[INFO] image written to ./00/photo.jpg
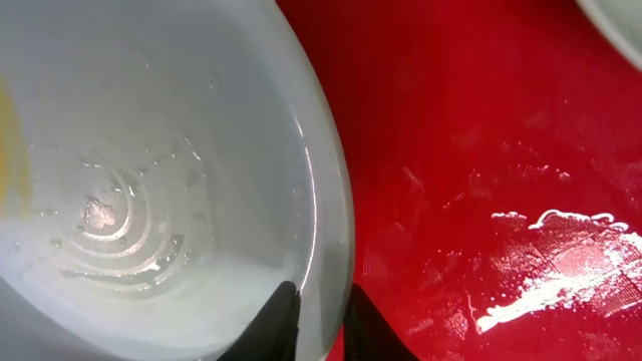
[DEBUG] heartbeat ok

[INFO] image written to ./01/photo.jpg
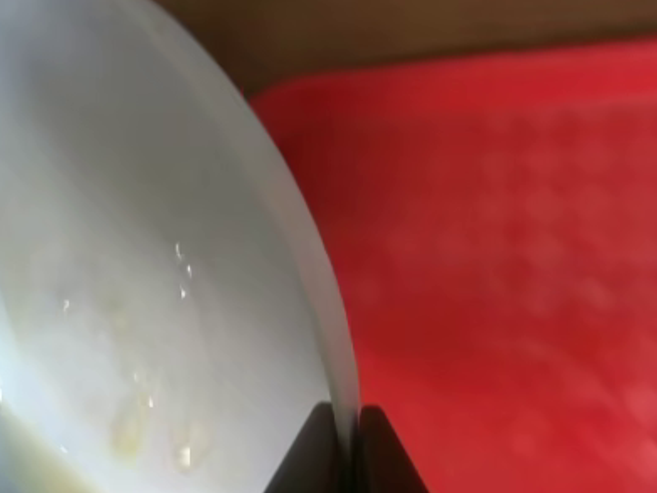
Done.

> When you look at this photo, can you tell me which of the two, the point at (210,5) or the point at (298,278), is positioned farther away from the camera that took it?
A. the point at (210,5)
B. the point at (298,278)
A
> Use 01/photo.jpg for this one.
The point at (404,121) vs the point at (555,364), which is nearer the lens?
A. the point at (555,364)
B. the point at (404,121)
A
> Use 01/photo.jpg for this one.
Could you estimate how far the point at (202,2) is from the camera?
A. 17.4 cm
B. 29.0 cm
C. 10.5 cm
B
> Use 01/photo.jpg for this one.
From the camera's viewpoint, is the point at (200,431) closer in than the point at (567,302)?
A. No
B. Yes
B
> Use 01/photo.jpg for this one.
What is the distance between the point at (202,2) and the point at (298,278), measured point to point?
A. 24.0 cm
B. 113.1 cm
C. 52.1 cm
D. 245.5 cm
A
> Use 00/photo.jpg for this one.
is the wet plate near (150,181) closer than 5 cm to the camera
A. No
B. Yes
A
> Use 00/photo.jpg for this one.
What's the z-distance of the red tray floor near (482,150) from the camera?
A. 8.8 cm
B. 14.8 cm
A
